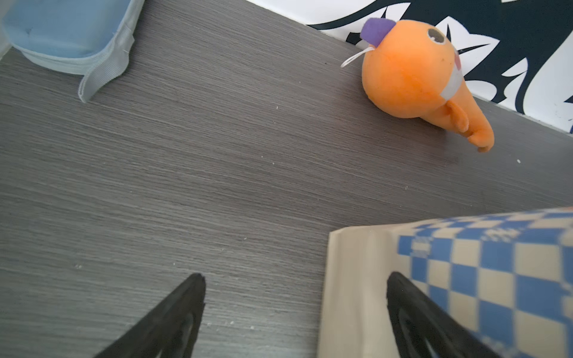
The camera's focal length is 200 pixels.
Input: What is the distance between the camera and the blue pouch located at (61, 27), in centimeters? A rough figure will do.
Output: 18
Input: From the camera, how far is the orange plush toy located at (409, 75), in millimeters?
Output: 225
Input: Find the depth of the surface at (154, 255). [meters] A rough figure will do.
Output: 0.18
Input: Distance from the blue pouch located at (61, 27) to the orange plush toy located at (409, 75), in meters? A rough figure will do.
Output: 0.35
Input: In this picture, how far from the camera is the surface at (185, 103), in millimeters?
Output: 229
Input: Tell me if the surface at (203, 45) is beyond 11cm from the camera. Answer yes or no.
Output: yes
